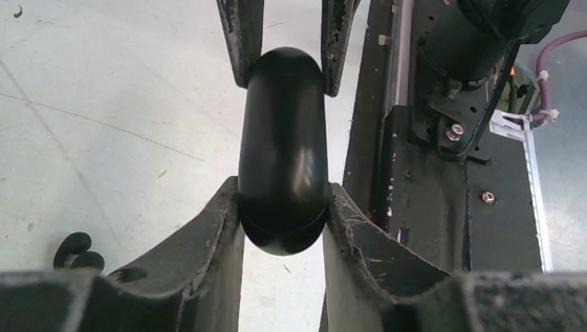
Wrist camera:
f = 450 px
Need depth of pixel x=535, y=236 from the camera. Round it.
Its depth is about 33cm.
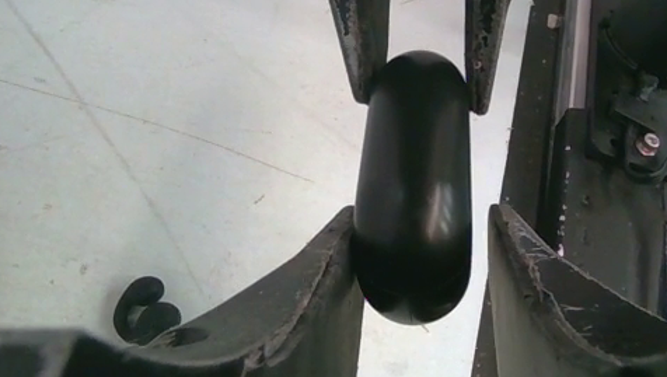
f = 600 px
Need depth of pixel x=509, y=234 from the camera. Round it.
Its depth is about 12cm.
